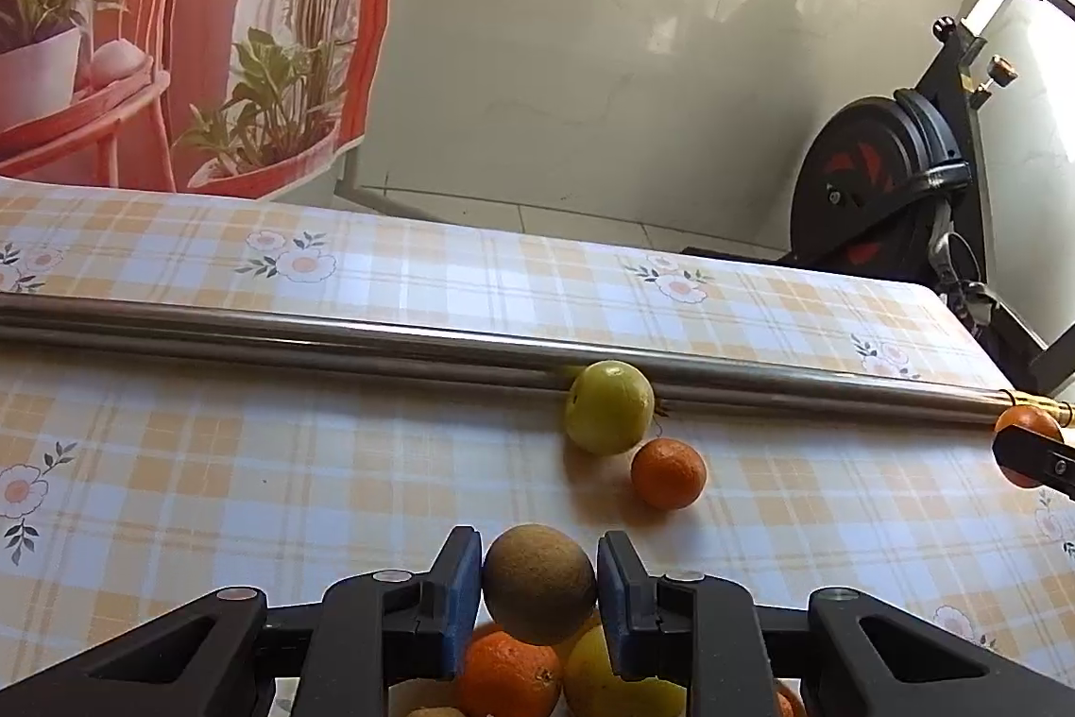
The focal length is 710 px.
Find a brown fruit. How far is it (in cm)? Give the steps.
Location: (537, 582)
Opposite edges: (539, 523), (539, 644)
Apparent size = 644 − 523 = 121 px
True size ≈ 2.4 cm
Depth = focal length × true size ÷ apparent size = 710 × 2.4 ÷ 121 = 14.1 cm
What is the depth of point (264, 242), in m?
0.440
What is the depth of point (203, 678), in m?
0.070
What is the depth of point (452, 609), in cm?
10.6
